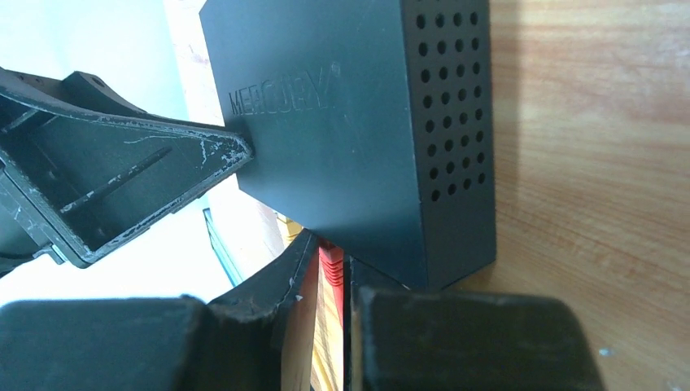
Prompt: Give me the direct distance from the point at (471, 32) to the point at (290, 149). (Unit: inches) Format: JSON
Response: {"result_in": 2.8}

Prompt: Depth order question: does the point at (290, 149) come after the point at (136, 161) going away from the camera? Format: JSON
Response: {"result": false}

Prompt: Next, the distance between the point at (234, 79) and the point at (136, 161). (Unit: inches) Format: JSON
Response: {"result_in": 2.2}

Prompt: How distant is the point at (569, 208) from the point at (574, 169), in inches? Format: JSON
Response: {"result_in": 0.3}

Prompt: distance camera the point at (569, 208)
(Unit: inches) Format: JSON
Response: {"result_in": 2.8}

